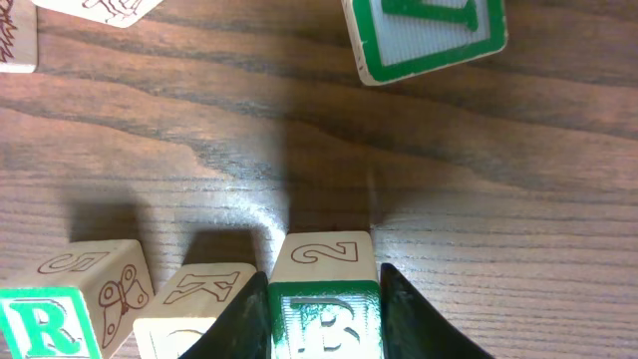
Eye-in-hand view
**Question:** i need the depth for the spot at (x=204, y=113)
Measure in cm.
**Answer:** about 10.6 centimetres

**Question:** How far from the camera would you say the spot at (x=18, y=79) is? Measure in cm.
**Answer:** about 10.8 centimetres

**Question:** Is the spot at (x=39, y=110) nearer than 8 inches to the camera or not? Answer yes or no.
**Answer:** yes

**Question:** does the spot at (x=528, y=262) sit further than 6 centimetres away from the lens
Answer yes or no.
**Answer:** yes

